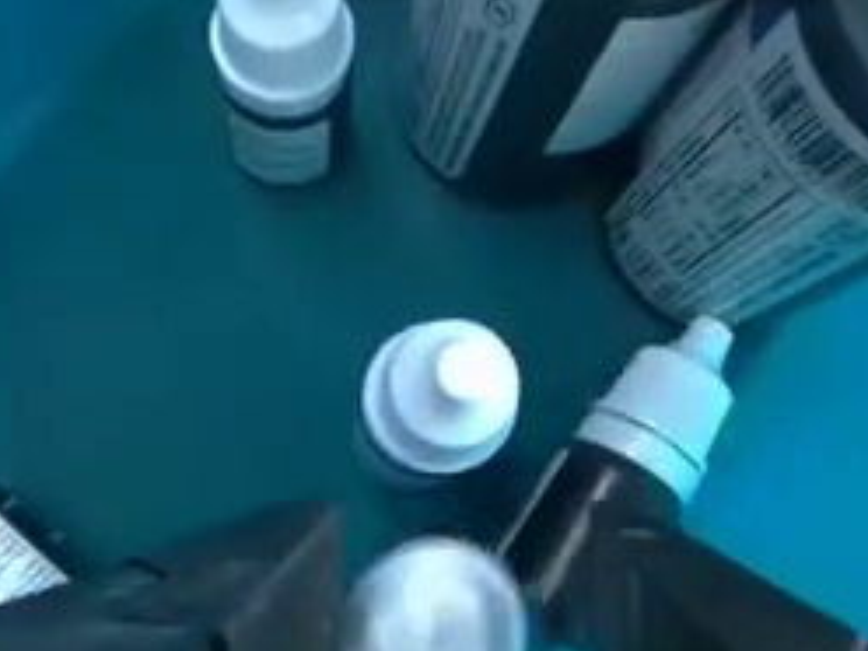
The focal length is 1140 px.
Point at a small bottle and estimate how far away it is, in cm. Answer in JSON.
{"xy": [281, 29], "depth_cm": 13.2}
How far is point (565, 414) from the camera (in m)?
0.163
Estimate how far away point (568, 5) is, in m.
0.111
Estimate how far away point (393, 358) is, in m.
0.129
